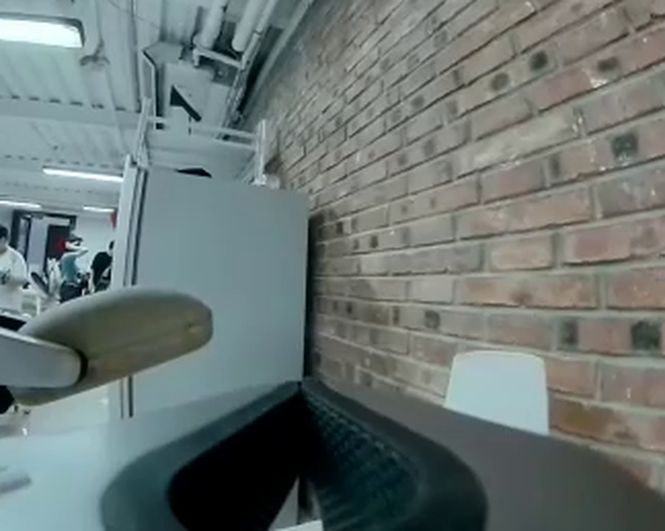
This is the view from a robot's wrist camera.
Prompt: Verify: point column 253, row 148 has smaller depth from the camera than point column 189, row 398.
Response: nope

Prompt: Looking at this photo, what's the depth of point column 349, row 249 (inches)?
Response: The depth of point column 349, row 249 is 35.0 inches.

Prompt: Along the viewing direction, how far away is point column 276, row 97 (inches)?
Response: By my estimate, point column 276, row 97 is 62.6 inches from the camera.

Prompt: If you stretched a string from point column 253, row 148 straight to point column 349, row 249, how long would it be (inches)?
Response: The straight-line distance between point column 253, row 148 and point column 349, row 249 is 37.0 inches.

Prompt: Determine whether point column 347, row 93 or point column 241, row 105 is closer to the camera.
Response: Between point column 347, row 93 and point column 241, row 105, the one that comes first in depth is point column 347, row 93.

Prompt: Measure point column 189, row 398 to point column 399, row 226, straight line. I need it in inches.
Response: The Euclidean distance from point column 189, row 398 to point column 399, row 226 measures 28.1 inches.

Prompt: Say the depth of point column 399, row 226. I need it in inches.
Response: From where the picture was taken, point column 399, row 226 is about 28.1 inches away.

